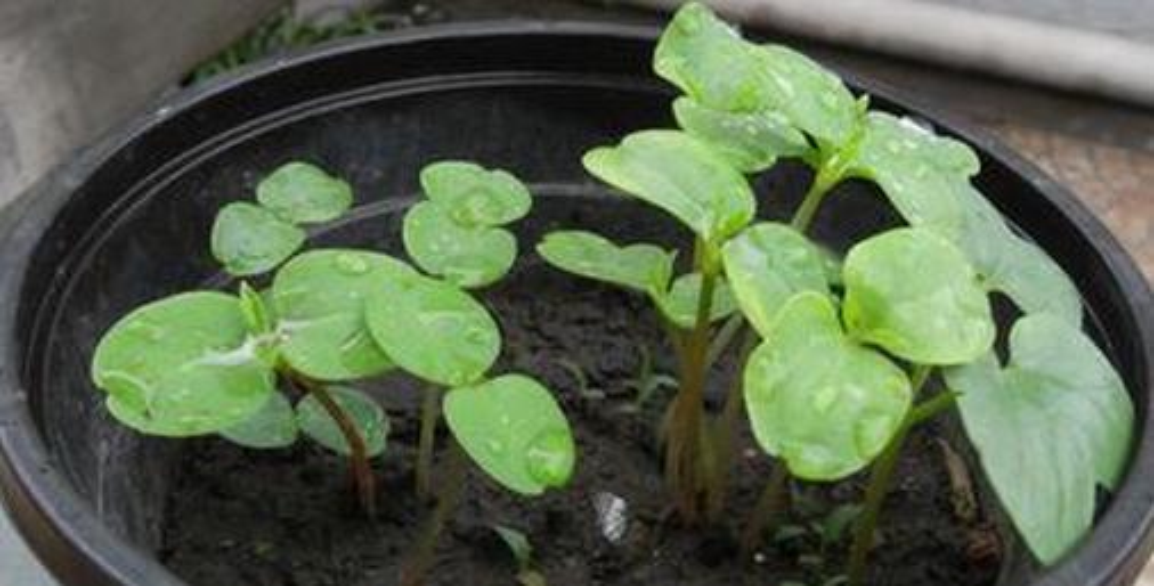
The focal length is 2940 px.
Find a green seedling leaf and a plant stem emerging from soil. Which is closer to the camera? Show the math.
Green seedling leaf: at (1047, 429), depth ~ 58.7 cm
Plant stem emerging from soil: at (692, 402), depth ~ 64.8 cm
Compare the depths: 58.7 < 64.8
Closer: green seedling leaf
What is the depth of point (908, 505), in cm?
70.2
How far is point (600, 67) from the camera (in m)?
0.71
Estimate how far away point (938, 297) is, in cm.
57.7
